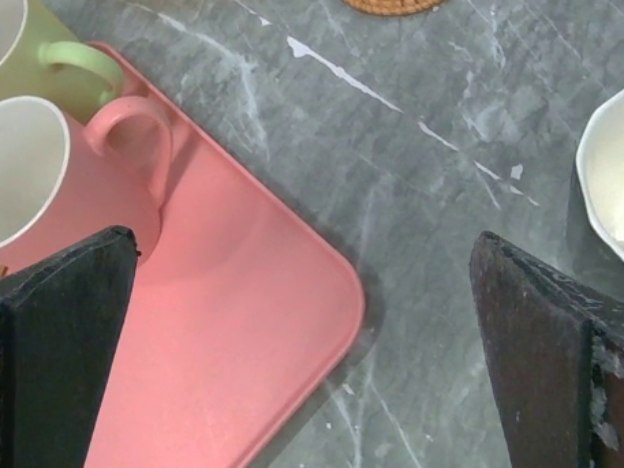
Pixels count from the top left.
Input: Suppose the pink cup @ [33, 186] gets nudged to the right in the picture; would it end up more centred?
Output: Yes.
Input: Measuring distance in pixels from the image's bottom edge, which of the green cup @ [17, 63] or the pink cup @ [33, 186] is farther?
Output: The green cup.
